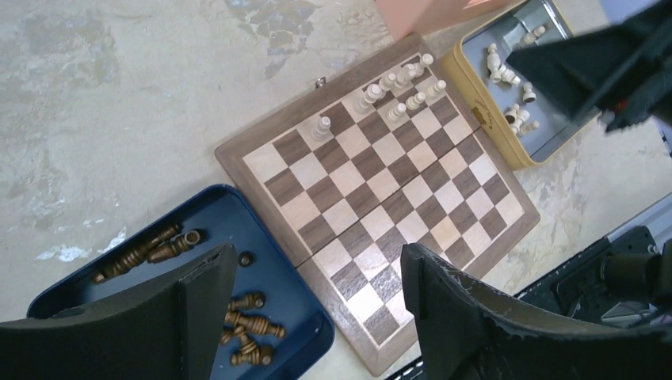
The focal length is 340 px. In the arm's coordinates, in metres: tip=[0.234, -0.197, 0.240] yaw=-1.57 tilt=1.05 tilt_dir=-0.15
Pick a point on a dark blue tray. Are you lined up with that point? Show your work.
Dark blue tray: at (218, 213)
Spot straight below the gripper: (281, 256)
Offset right in the image ≈ -0.061 m
Offset up in the image ≈ 0.044 m
Image right, in the arm's axes = (cos(yaw), sin(yaw)) = (cos(-1.57), sin(-1.57)) = (0.001, -1.000)
Image up, in the arm's axes = (-sin(yaw), cos(yaw)) = (1.000, 0.001)
Move = offset right × image right + offset up × image up = -0.061 × (0.001, -1.000) + 0.044 × (1.000, 0.001) = (0.044, 0.061) m
New position = tip + move = (0.234, -0.197) + (0.044, 0.061) = (0.278, -0.136) m
Distance to move = √(0.044² + 0.061²) = 0.075 m
Lined up (within 0.02 m)? 0.075 ≥ 0.02, so no
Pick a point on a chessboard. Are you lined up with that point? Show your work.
Chessboard: at (404, 181)
Spot straight below the gripper: (281, 256)
Offset right in the image ≈ 0.137 m
Offset up in the image ≈ 0.085 m
Image right, in the arm's axes = (cos(yaw), sin(yaw)) = (cos(-1.57), sin(-1.57)) = (0.001, -1.000)
Image up, in the arm's axes = (-sin(yaw), cos(yaw)) = (1.000, 0.001)
Move = offset right × image right + offset up × image up = 0.137 × (0.001, -1.000) + 0.085 × (1.000, 0.001) = (0.085, -0.137) m
New position = tip + move = (0.234, -0.197) + (0.085, -0.137) = (0.319, -0.334) m
Distance to move = √(0.085² + (-0.137)²) = 0.161 m
Lined up (within 0.02 m)? 0.161 ≥ 0.02, so no
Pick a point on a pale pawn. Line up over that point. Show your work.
Pale pawn: at (395, 112)
Spot straight below the gripper: (281, 256)
Offset right in the image ≈ 0.120 m
Offset up in the image ≈ 0.158 m
Image right, in the arm's axes = (cos(yaw), sin(yaw)) = (cos(-1.57), sin(-1.57)) = (0.001, -1.000)
Image up, in the arm's axes = (-sin(yaw), cos(yaw)) = (1.000, 0.001)
Move = offset right × image right + offset up × image up = 0.120 × (0.001, -1.000) + 0.158 × (1.000, 0.001) = (0.158, -0.120) m
New position = tip + move = (0.234, -0.197) + (0.158, -0.120) = (0.392, -0.317) m
Distance to move = √(0.158² + (-0.120)²) = 0.198 m
Already lined up (within 0.02 m)? 0.198 ≥ 0.02, so no
